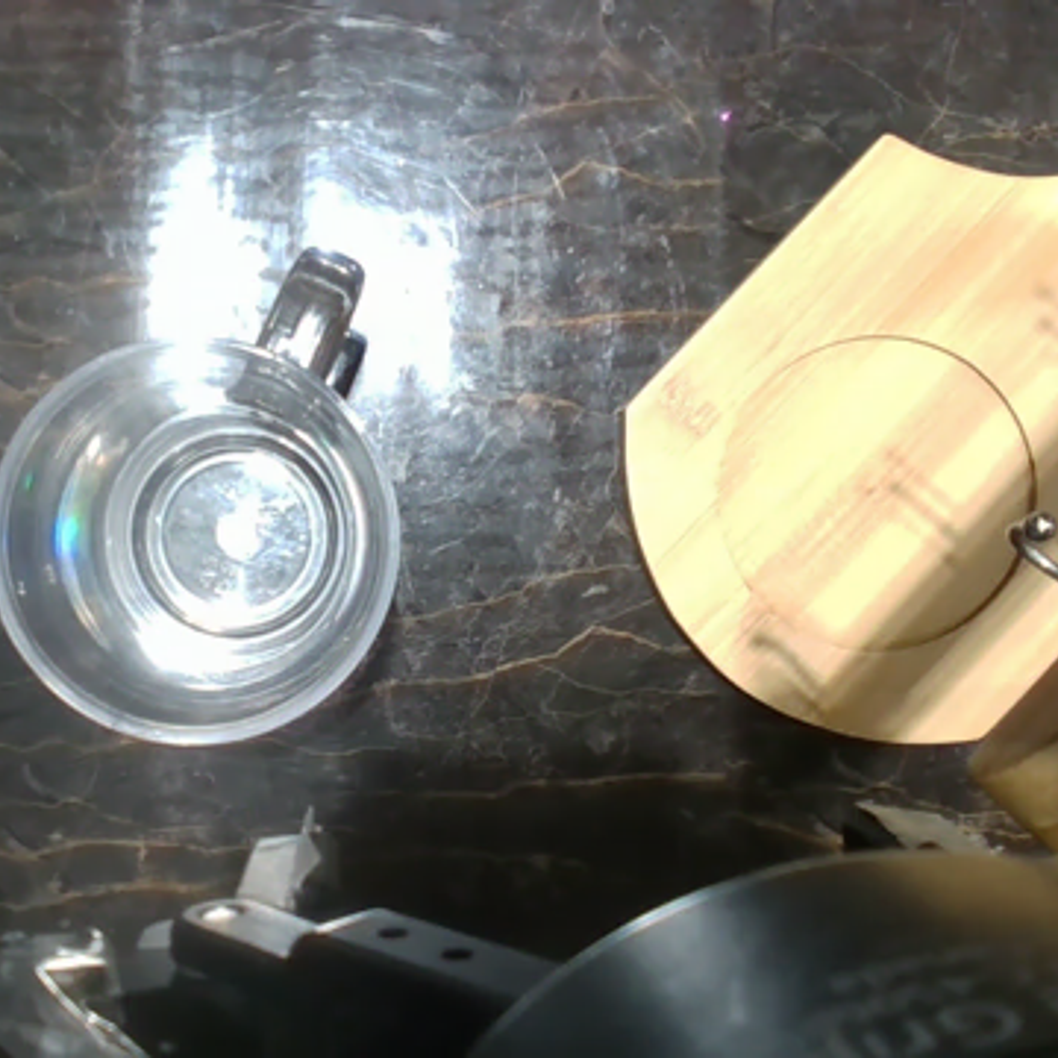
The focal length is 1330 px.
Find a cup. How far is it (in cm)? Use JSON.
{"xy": [192, 515], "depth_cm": 42.1}
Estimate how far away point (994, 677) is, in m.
0.415
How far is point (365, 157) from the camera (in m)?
0.420
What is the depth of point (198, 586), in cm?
42.1
